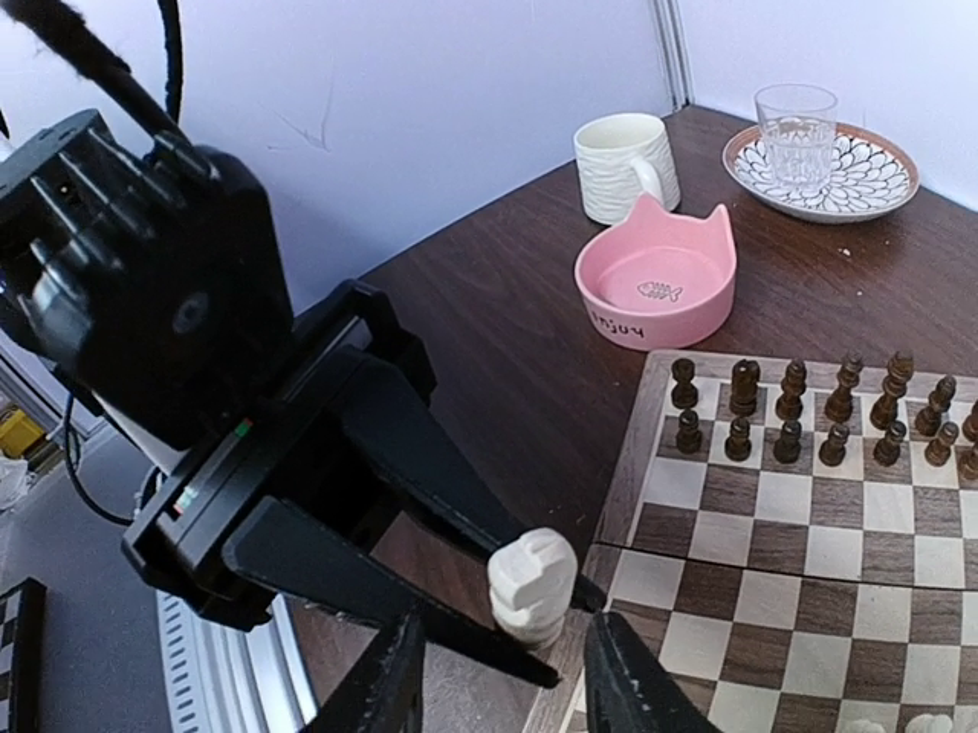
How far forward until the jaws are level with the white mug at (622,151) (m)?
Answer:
0.407
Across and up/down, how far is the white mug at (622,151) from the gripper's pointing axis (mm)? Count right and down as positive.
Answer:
[110, -87]
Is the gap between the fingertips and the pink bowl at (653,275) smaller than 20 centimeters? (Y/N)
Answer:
N
